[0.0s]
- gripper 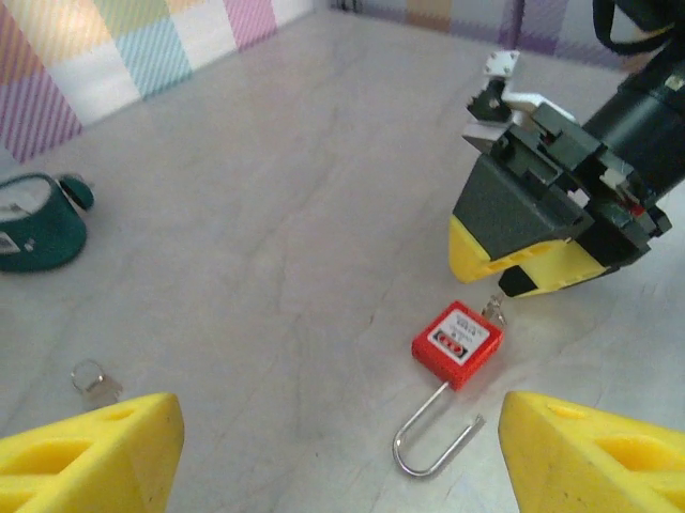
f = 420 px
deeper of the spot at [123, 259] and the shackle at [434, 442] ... the spot at [123, 259]
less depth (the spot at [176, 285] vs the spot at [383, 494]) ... the spot at [383, 494]
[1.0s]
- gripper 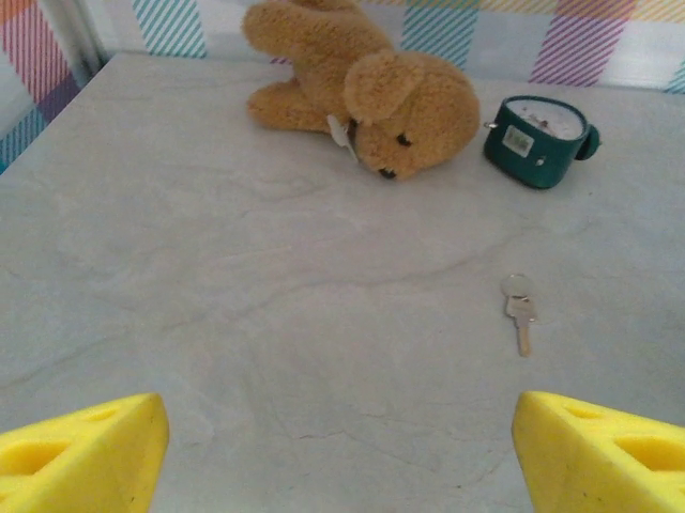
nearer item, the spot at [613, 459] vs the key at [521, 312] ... the spot at [613, 459]
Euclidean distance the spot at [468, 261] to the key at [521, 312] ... 6.1 centimeters
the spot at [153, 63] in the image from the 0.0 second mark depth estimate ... 57.3 centimeters
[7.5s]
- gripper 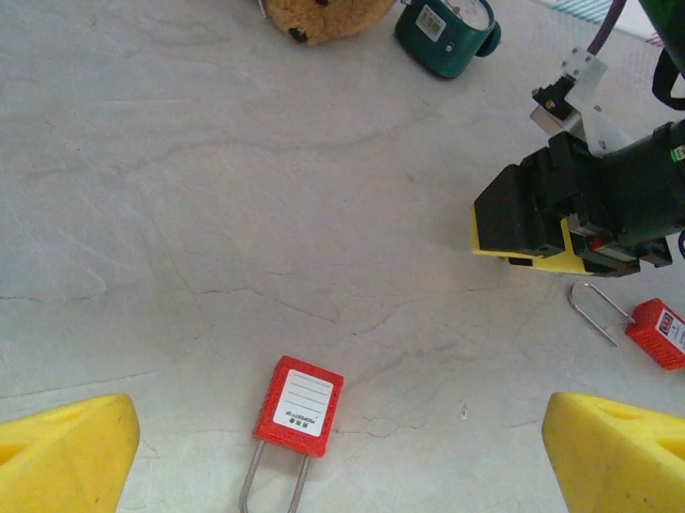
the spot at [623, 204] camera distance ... 22.8 centimeters
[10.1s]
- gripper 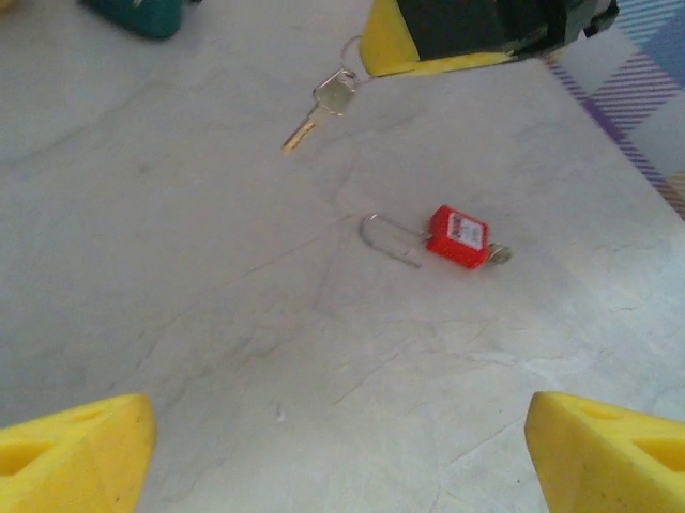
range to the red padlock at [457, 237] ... 33.5 centimeters
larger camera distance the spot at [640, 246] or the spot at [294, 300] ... the spot at [640, 246]
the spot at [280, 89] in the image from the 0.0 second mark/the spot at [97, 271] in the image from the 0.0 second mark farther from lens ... the spot at [280, 89] in the image from the 0.0 second mark
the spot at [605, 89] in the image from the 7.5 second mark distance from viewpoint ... 52.2 centimeters
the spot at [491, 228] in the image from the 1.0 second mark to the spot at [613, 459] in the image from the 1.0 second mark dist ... 33.8 centimeters
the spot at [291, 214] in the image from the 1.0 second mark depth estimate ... 38.8 centimeters
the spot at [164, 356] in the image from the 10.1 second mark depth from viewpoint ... 23.0 centimeters
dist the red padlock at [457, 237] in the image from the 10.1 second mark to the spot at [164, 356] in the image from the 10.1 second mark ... 22.9 centimeters
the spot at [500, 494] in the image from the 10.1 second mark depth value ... 25.8 centimeters
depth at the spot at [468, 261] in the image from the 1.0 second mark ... 35.7 centimeters
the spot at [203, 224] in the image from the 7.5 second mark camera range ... 28.0 centimeters
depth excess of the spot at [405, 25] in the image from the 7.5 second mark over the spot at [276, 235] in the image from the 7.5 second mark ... 12.5 centimeters
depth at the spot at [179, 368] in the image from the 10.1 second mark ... 23.0 centimeters
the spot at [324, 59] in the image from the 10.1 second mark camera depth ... 43.6 centimeters
